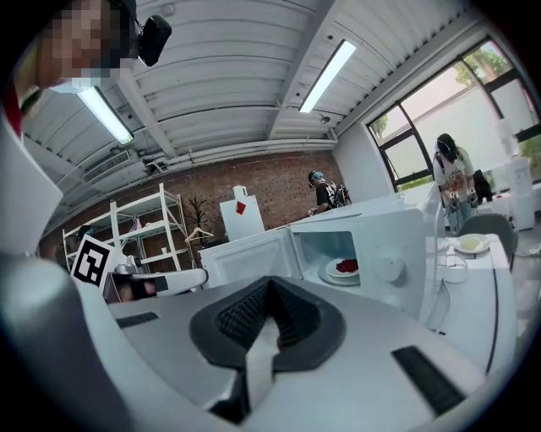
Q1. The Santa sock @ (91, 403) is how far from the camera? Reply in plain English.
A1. I can't spot any Santa sock.

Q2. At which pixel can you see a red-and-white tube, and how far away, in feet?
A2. I don't see a red-and-white tube.

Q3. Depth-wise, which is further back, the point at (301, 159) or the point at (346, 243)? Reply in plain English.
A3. The point at (301, 159), by depth.

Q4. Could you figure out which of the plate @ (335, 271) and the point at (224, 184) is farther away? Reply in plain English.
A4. Looks like the point at (224, 184).

